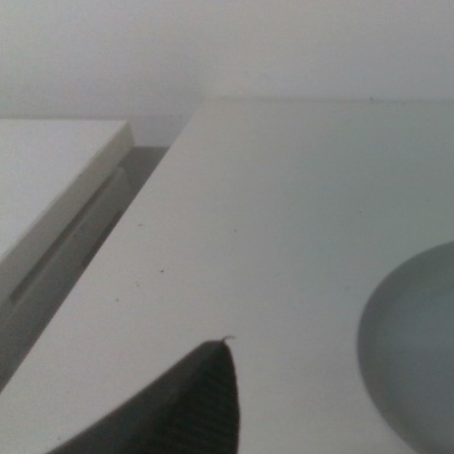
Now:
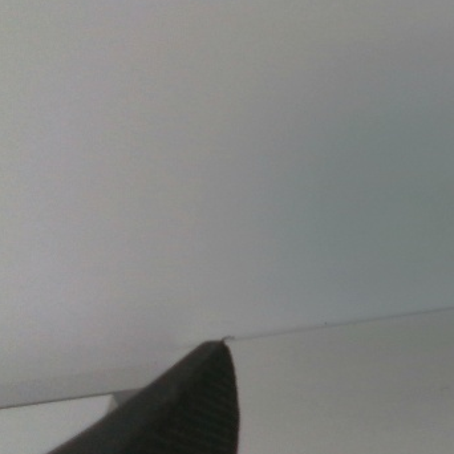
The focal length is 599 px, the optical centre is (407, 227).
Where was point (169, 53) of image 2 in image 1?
out of view
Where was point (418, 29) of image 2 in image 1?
out of view
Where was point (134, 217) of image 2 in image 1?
out of view
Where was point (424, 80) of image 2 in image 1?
out of view
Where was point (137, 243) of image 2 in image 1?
out of view
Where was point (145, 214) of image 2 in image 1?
out of view
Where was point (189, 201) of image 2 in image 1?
out of view
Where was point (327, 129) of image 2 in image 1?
out of view
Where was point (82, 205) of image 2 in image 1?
out of view
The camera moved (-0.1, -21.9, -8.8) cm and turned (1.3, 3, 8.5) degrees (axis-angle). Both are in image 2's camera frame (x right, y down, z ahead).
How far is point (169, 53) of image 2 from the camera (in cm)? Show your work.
In image 1: out of view, so can't triangulate
Depth ≈ 54.0 cm
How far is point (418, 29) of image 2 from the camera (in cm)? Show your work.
In image 1: out of view, so can't triangulate
Depth ≈ 54.8 cm
